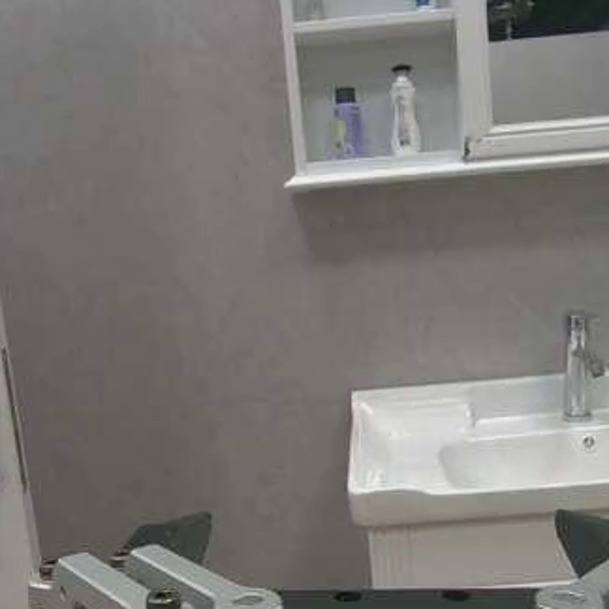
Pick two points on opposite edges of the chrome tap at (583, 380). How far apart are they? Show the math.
Real span ≈ 18.9 cm
Opposite edges: (582, 420), (586, 313)
Span in the image = sqrt((586 - 582)^2 + (420 - 313)^2) = 107 px
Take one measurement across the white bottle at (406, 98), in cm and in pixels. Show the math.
Real span ≈ 14.9 cm
Opposite edges: (406, 64), (406, 155)
Span in the image = 155 - 64 = 91 px
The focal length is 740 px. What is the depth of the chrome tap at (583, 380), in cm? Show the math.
Depth = focal length * real span / span in the image = 740 * 18.9 / 107 = 130.7 cm
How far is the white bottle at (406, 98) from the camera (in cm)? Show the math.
Depth = focal length * real span / span in the image = 740 * 14.9 / 91 = 121.2 cm
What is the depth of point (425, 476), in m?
1.084
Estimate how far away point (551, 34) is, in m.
1.184
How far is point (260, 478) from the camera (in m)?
1.403
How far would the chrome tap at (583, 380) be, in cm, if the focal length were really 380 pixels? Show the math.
Depth = focal length * real span / span in the image = 380 * 18.9 / 107 = 67.1 cm
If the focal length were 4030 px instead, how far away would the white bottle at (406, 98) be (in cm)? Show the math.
Depth = focal length * real span / span in the image = 4030 * 14.9 / 91 = 659.9 cm
